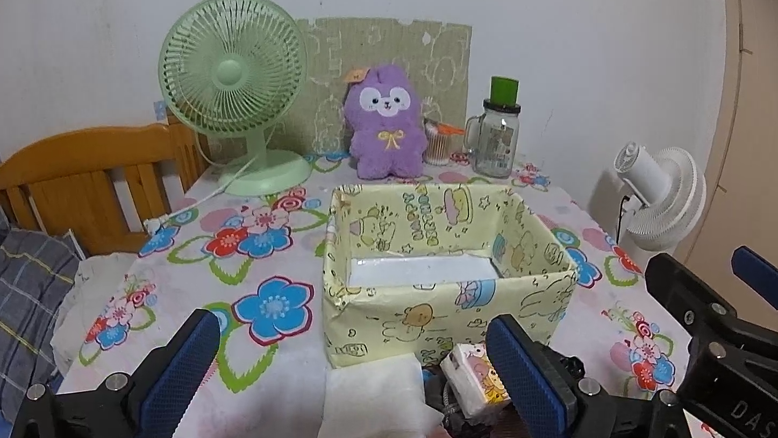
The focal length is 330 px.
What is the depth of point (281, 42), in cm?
40.2
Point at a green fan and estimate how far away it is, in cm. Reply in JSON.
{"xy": [233, 59], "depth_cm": 38.3}
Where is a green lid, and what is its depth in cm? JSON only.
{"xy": [504, 89], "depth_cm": 50.9}
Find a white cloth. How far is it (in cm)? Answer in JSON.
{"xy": [376, 411], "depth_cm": 17.9}
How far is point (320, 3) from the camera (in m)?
0.54
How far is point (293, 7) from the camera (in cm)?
53.9
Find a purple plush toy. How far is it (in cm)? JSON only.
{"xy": [382, 105], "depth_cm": 55.6}
